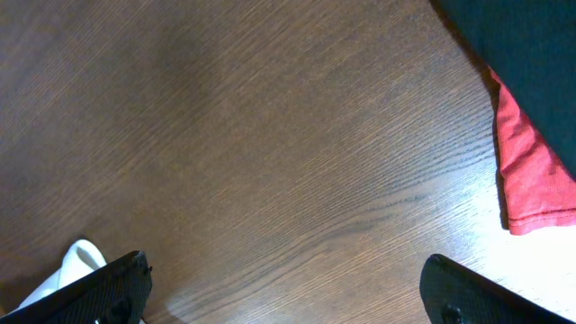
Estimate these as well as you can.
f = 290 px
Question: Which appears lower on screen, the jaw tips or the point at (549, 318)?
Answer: the point at (549, 318)

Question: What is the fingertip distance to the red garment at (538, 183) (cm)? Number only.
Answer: 23.8

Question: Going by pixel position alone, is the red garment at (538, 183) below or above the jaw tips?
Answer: above

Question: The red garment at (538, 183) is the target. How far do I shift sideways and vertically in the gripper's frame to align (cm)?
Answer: right: 19.7; down: 3.9

